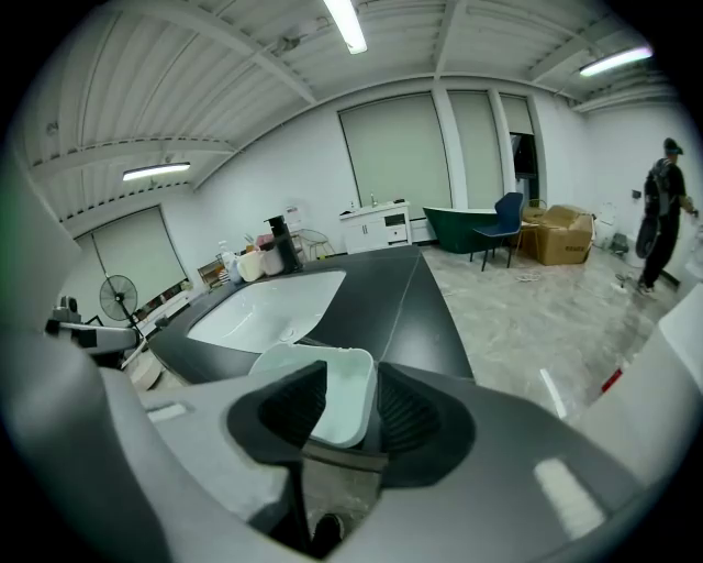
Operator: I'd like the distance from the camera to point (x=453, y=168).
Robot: approx. 2.12 metres
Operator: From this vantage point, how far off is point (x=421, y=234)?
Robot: approx. 2.61 metres
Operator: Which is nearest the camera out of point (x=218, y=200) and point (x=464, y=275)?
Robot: point (x=464, y=275)
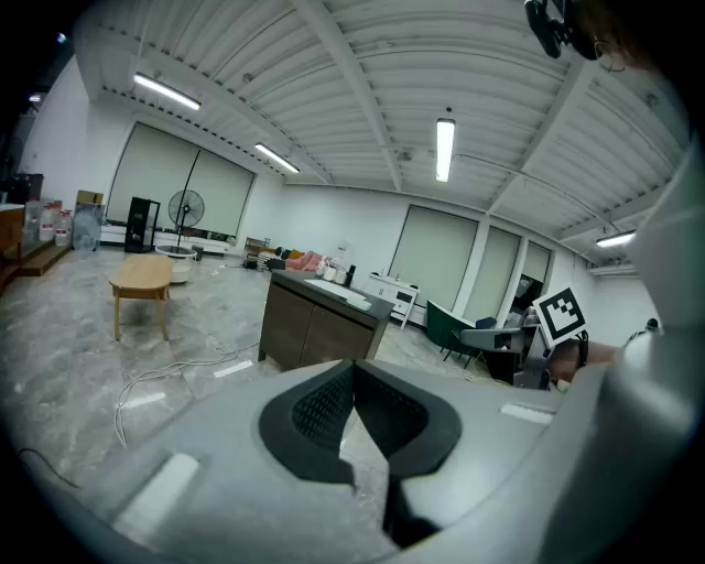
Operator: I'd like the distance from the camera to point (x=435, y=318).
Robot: approx. 2.71 metres
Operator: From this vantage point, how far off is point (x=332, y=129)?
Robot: approx. 2.13 metres
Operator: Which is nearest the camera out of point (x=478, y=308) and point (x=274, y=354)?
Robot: point (x=274, y=354)
